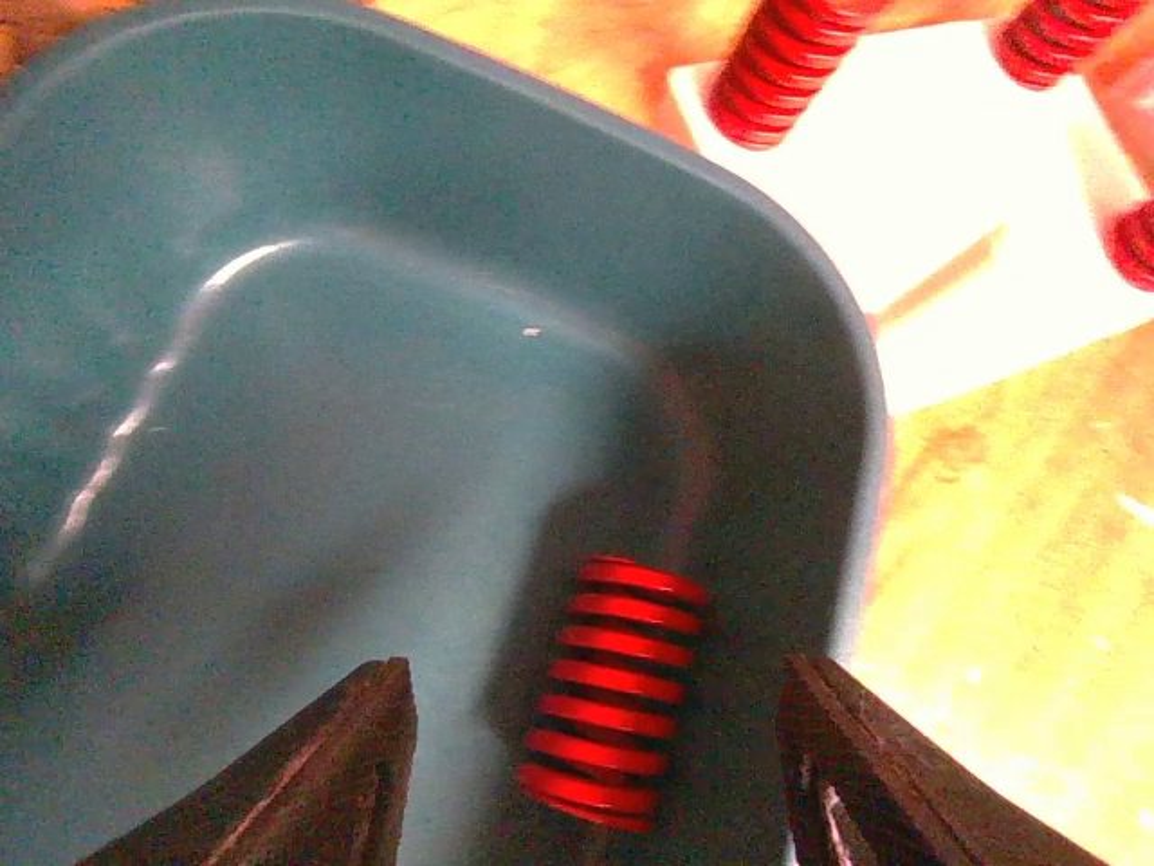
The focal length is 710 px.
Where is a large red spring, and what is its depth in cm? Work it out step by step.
Position in the image: (610, 695)
Endpoints: (578, 818), (648, 566)
Size in the image = sqrt((648 - 578)^2 + (818 - 566)^2) = 262 px
Real size: about 5.3 cm
Depth = focal length * real size / size in the image = 710 * 5.3 / 262 = 14.4 cm
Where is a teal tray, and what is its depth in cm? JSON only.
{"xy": [361, 363], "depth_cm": 17.6}
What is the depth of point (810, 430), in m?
0.157
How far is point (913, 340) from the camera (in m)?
0.204
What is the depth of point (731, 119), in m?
0.204
